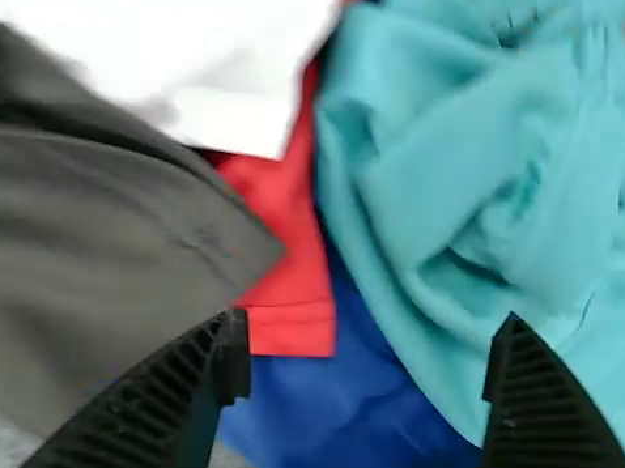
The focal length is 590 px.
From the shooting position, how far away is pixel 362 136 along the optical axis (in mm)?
206

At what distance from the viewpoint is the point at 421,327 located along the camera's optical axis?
0.21 metres

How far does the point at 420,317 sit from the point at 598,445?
126 millimetres

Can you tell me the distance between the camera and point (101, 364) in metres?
0.21

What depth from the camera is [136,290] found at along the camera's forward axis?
0.20 m

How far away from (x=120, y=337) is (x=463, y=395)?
124mm

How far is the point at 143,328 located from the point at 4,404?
0.204 feet

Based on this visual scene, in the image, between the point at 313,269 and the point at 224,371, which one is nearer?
the point at 224,371

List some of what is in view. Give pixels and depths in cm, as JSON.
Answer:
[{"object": "olive shirt", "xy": [26, 251], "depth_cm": 20.3}]

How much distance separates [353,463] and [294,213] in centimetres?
9.9

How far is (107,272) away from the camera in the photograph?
0.20m

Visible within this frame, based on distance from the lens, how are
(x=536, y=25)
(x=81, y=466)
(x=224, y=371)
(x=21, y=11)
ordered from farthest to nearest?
(x=536, y=25) > (x=21, y=11) > (x=224, y=371) > (x=81, y=466)

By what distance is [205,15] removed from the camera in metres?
0.21

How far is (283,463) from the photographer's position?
0.22 metres

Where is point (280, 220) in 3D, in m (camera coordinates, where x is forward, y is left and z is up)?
(0.201, 0.011, 0.005)

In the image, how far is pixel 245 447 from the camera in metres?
0.22

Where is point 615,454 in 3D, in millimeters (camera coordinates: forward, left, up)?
(88, -43, -31)

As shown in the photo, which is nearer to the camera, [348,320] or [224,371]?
[224,371]
